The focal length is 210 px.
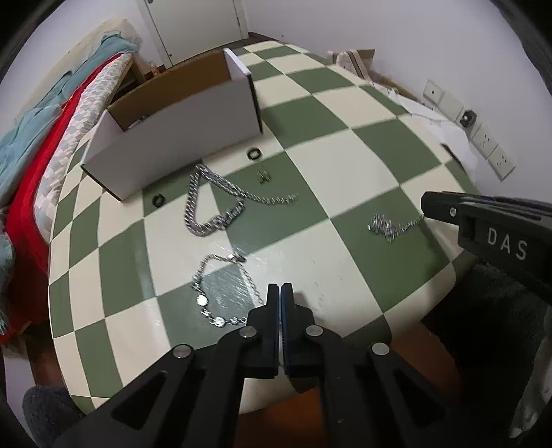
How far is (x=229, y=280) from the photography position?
0.483ft

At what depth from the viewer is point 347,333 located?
0.124 metres

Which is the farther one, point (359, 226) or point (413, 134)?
point (413, 134)

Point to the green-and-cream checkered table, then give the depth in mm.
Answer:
(310, 114), 208 mm

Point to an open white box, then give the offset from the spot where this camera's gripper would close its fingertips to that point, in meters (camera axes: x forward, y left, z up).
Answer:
(179, 114), offset (0.012, 0.082, 0.135)

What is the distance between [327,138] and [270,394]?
22.5cm

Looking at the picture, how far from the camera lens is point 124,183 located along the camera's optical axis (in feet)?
0.574

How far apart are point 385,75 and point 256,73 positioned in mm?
770

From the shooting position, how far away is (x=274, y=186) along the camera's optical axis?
174 millimetres

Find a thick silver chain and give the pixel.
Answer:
[190, 208]

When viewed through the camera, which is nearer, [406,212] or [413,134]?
[406,212]

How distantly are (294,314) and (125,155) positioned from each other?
193 mm

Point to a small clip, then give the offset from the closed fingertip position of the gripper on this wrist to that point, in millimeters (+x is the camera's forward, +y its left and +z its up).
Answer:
[263, 175], offset (48, 13, 85)

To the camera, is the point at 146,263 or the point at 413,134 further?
the point at 413,134

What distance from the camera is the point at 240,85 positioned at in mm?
141

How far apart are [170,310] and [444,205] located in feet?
0.678

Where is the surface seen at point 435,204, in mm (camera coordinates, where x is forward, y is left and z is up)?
(110, -104, 19)

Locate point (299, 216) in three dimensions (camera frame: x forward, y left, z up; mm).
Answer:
(161, -17, 13)

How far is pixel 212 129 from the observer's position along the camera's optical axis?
0.172 metres

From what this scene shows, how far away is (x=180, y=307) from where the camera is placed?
0.142 m

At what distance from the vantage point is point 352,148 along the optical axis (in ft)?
0.600
